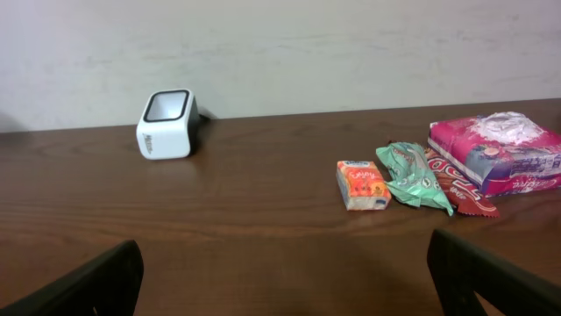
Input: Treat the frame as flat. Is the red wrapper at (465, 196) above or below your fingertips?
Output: Above
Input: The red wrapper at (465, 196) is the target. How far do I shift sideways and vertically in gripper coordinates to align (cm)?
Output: Right 21.5 centimeters, down 10.6 centimeters
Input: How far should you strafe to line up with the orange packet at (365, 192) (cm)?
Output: Right 10.2 centimeters
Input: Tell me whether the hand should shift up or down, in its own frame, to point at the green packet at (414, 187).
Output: Down
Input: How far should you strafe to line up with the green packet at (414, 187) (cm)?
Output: Right 15.9 centimeters
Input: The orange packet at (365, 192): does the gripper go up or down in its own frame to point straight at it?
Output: Down
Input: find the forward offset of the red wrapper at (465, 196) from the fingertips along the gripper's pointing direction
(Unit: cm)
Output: About 20.8 centimeters
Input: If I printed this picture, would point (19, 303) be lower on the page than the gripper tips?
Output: Yes
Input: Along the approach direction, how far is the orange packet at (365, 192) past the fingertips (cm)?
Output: About 21.9 centimeters
